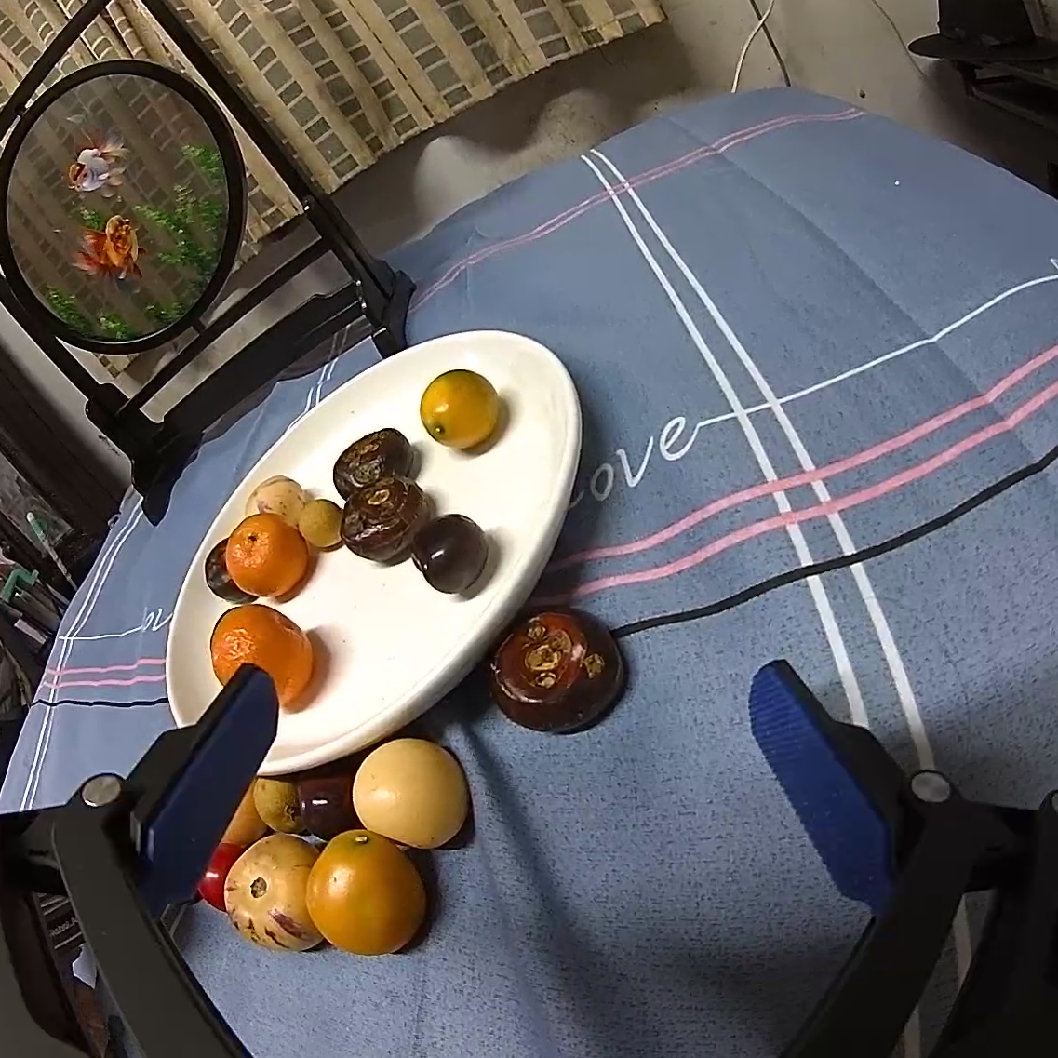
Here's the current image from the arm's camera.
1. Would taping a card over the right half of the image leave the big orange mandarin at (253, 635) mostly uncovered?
yes
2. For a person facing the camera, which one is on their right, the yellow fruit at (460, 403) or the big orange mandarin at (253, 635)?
the big orange mandarin
